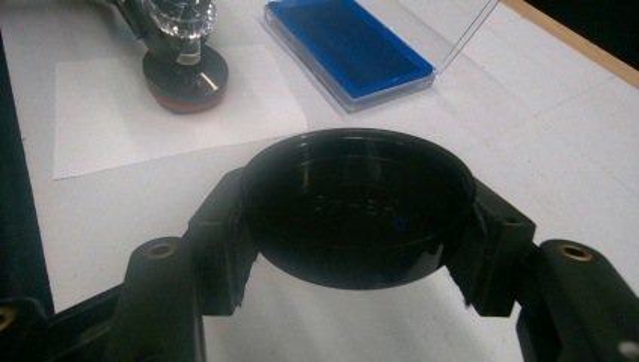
- From where this photo was taken, how far away is the point at 439,261? Use m. A rough figure will do.
= 0.09
- distance the point at 306,317 and the point at 207,233
Use m. A rough figure will do.
= 0.10
- What's the depth of the point at 513,133 in this frame? Use m. A rough figure will do.
= 0.26
- I'd like the distance from the camera to the point at 597,199. Use m. A rough figure will do.
= 0.23
- Tell me how far into the scene the point at 481,162 sits, measured from the camera. Use m. A rough figure will do.
= 0.24
- closest to cam between the point at 508,293 and the point at 306,317?
= point at 508,293
- Work out how far the point at 207,233 is from the camera's viewpoint. Use m. A rough figure will do.
= 0.07
- Measure how far the point at 508,293 and the point at 481,162 are from each other. Use m. A rough figure will do.
= 0.18
